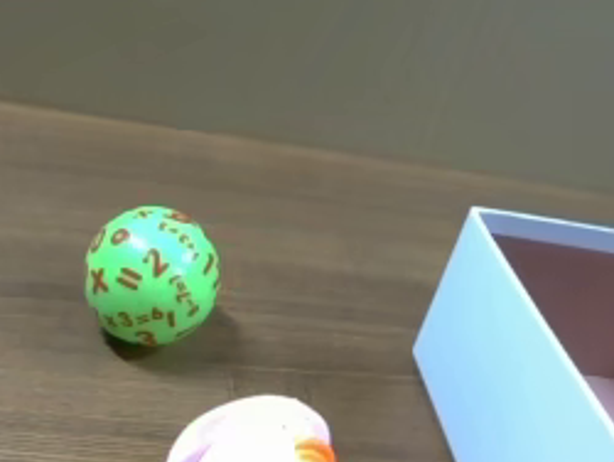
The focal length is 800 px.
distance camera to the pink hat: 29 centimeters
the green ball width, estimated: 6 centimeters
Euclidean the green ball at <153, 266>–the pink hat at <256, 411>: 9 centimeters
